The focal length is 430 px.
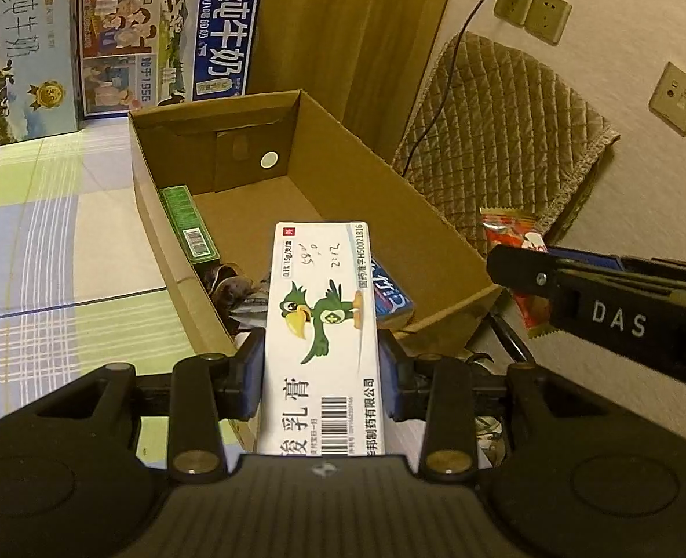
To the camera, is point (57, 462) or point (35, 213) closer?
point (57, 462)

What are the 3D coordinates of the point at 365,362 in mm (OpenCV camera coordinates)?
(7, 27, 140)

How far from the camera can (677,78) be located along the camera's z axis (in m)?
0.47

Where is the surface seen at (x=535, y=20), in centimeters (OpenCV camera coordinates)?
(37.0, -47.1, 65.0)

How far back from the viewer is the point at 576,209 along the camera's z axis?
69.8cm

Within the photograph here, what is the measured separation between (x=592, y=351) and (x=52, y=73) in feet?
3.39

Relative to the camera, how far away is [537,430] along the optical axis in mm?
69

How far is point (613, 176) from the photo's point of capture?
628mm

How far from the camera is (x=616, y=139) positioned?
577 millimetres

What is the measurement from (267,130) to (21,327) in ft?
1.18

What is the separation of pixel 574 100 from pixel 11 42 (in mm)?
855

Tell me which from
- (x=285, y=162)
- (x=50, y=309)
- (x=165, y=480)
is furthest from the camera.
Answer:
(x=285, y=162)

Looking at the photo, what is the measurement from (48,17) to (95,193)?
256mm

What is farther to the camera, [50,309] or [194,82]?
[194,82]

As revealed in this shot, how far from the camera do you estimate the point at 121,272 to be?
16.13 inches

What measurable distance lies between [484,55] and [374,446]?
0.81 m

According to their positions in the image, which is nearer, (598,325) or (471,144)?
(598,325)

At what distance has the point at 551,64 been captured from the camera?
2.170 feet

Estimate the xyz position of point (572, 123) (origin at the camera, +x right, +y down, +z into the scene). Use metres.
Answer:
(0.381, -0.244, 0.607)

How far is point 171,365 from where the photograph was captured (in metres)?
0.36

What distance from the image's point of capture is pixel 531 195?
0.70m

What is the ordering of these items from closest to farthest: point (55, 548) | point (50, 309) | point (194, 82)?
point (55, 548), point (50, 309), point (194, 82)

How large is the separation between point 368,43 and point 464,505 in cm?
92.1
